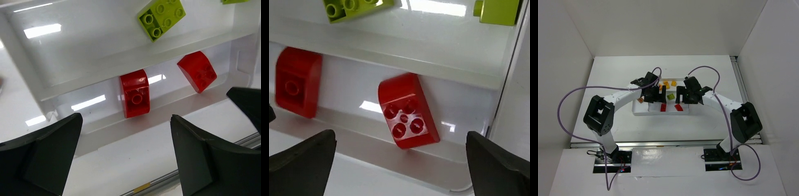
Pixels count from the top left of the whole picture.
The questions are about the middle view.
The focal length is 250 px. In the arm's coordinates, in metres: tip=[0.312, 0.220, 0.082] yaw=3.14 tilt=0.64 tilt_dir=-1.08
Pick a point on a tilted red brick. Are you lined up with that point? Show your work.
Tilted red brick: pixel (408, 111)
Spot straight below the gripper: (420, 114)
Error right in the picture ≈ -0.010 m
Error up in the picture ≈ 0.001 m
Picture right, in the arm's axes = (cos(yaw), sin(yaw)) = (cos(3.14), sin(3.14)) = (-1.000, 0.002)
Picture up, in the arm's axes = (-sin(yaw), cos(yaw)) = (-0.002, -1.000)
Move = error right × picture right + error up × picture up = -0.010 × (-1.000, 0.002) + 0.001 × (-0.002, -1.000) = (0.010, -0.001) m
Target = tip + move = (0.312, 0.220) + (0.010, -0.001) = (0.322, 0.219) m
Length of the move = √(0.010² + (-0.001)²) = 0.010 m
Lined up (within 0.02 m)? 0.010 < 0.02, so yes
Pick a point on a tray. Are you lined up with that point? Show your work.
Tray: pixel (391, 59)
Spot straight below the gripper: (420, 114)
Error right in the picture ≈ -0.029 m
Error up in the picture ≈ 0.038 m
Picture right, in the arm's axes = (cos(yaw), sin(yaw)) = (cos(3.14), sin(3.14)) = (-1.000, 0.002)
Picture up, in the arm's axes = (-sin(yaw), cos(yaw)) = (-0.002, -1.000)
Move = error right × picture right + error up × picture up = -0.029 × (-1.000, 0.002) + 0.038 × (-0.002, -1.000) = (0.029, -0.038) m
Target = tip + move = (0.312, 0.220) + (0.029, -0.038) = (0.341, 0.182) m
Length of the move = √(0.029² + (-0.038)²) = 0.048 m
Lined up (within 0.02 m)? 0.048 ≥ 0.02, so no
